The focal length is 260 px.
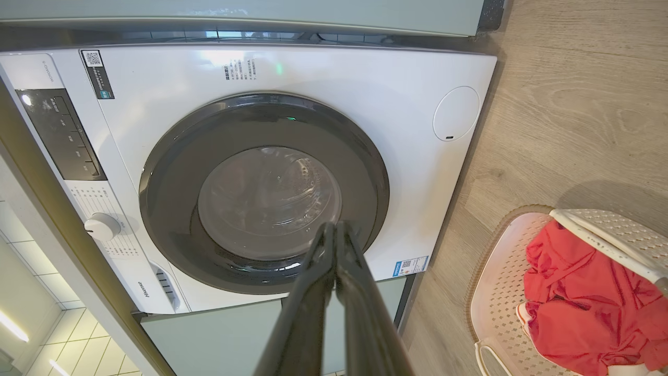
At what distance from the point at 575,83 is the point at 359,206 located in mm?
429

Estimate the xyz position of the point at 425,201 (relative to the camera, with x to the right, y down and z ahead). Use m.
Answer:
(0.236, 0.039, 0.647)

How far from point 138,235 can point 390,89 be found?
22.89 inches

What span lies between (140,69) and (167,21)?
0.272 ft

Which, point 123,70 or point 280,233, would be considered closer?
point 123,70

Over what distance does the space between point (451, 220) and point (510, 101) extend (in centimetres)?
33.4

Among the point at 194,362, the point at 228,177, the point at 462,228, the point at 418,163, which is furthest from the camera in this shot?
the point at 194,362

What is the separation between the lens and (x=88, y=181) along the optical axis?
1.483ft

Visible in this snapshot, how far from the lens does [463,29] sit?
0.472 metres

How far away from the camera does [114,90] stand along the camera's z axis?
391 millimetres

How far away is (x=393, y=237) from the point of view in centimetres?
68.4

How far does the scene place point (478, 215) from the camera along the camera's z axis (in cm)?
61.6

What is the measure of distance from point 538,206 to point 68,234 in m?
0.794

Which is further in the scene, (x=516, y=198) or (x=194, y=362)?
(x=194, y=362)

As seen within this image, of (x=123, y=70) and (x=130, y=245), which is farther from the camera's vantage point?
(x=130, y=245)

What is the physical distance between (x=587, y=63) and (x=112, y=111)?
749 mm

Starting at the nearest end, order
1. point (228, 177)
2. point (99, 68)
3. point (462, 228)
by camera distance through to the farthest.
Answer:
point (99, 68)
point (228, 177)
point (462, 228)

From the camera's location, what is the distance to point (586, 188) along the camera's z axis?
0.391 m

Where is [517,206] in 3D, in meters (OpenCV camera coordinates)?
(0.378, 0.040, 0.514)

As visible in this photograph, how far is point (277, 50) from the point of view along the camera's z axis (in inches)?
16.41

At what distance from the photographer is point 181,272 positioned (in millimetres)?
584

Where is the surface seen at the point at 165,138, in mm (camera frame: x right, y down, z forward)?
(-272, -80, 419)

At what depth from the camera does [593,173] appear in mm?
380
